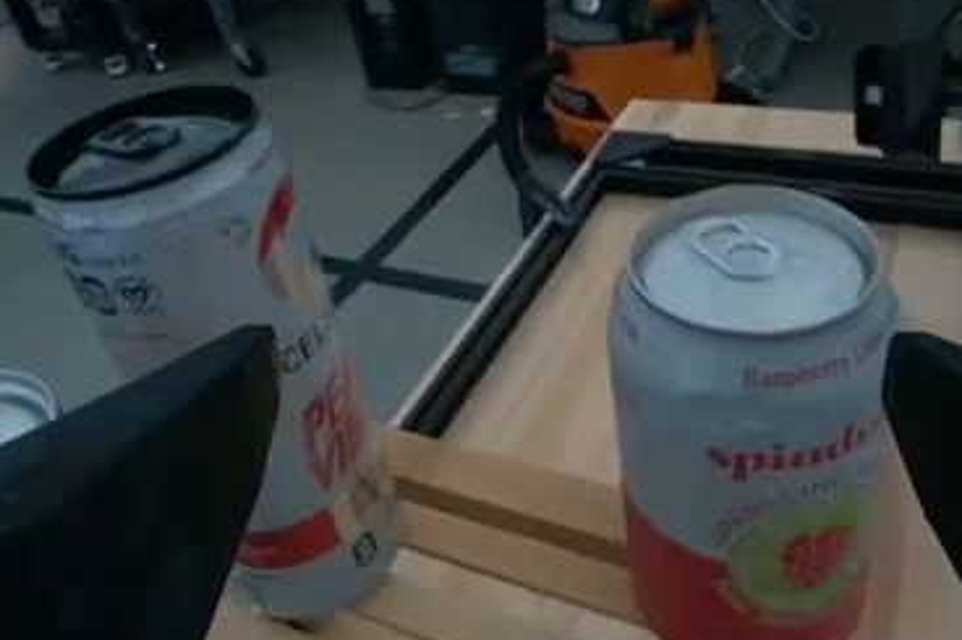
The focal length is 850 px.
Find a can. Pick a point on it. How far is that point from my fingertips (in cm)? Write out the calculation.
Where the fingertips would meet: pixel (606, 378), depth ≈ 11.0 cm
Can: pixel (165, 186), depth ≈ 18.2 cm
Forward = object depth - fingertip depth = 18.2 - 11.0 = 7.2 cm
Right of the fingertips ≈ -8.8 cm
Down from the fingertips ≈ -2.8 cm
Total distance = √(forward² + right² + down²) = √(7.2² + (-8.8)² + (-2.8)²) = 11.7 cm
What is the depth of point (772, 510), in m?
0.182
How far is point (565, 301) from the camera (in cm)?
64.7
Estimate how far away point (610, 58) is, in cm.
226.0
